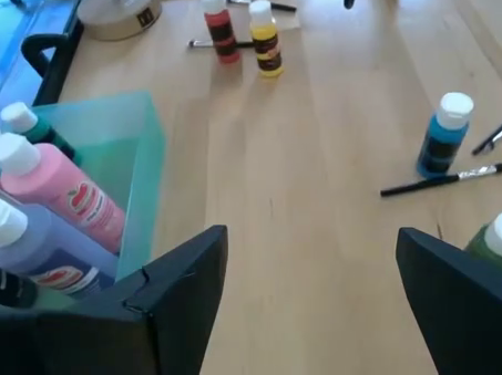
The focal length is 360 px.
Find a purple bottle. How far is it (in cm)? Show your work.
Pixel: (34, 247)
Endpoints: (28, 275), (54, 214)
Size in the image = √((54 - 28)² + (275 - 214)²) = 66 px
Physical size ≈ 4.6 cm
Distance from the camera = focal length · physical size / size in the image = 360 · 4.6 / 66 = 25.1 cm
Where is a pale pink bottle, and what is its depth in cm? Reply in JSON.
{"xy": [42, 177], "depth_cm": 27.7}
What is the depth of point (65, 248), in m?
0.266
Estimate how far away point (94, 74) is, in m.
0.565
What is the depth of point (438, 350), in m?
0.084
